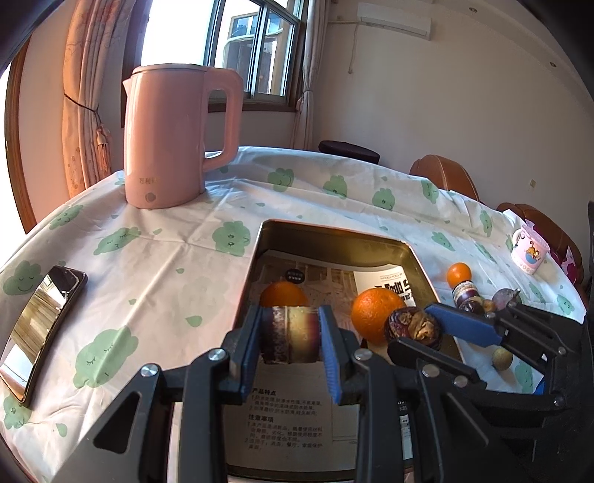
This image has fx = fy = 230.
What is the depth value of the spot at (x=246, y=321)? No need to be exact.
Depth: 10 centimeters.

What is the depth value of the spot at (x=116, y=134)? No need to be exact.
Depth: 63 centimeters.

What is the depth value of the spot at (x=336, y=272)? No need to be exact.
Depth: 23 centimeters.

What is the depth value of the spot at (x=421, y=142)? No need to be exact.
Depth: 190 centimeters.

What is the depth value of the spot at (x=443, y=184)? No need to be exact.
Depth: 112 centimeters.

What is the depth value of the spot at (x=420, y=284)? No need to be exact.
Depth: 18 centimeters.

